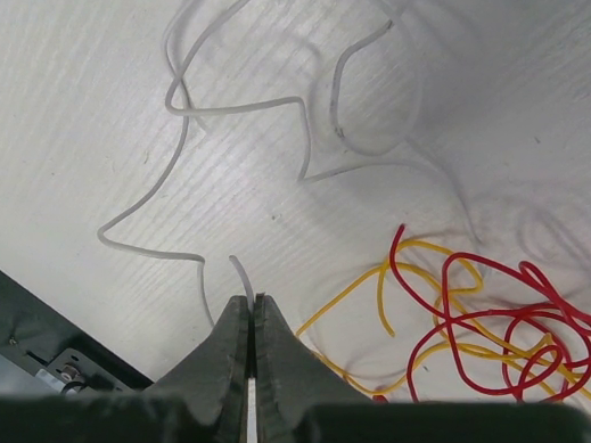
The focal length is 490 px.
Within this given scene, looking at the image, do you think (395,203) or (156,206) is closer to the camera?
(395,203)

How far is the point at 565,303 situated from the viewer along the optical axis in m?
0.178

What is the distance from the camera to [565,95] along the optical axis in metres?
0.139

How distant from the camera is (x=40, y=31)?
0.175m

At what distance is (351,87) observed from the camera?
15.5 cm

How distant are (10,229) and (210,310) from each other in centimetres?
12.3

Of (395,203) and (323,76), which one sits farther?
(395,203)

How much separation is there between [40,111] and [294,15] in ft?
0.394

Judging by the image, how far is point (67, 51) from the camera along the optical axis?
0.177 metres

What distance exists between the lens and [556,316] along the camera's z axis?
0.604 ft

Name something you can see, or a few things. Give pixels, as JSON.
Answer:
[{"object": "translucent white wire", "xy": [181, 139]}]

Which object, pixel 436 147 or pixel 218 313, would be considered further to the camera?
pixel 218 313

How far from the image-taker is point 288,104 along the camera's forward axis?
0.165m

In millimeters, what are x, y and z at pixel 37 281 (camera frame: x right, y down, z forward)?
(-160, 37, 291)

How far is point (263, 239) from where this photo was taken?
0.208m

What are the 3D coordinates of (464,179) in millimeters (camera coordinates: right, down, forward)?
(54, -13, 163)

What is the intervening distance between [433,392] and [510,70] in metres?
0.157

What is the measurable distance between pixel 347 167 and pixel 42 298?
233mm
